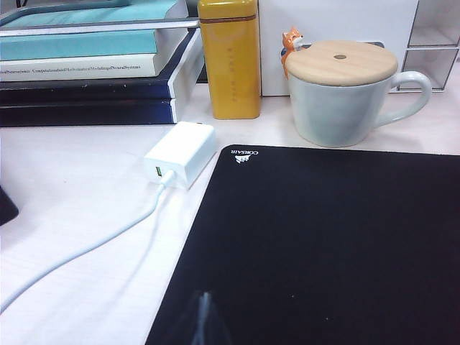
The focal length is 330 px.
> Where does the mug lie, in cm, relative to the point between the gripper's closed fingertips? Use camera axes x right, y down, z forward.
(10.5, -8.9, 21.8)
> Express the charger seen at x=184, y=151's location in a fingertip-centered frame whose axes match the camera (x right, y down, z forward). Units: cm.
(-3.8, -5.6, 21.4)
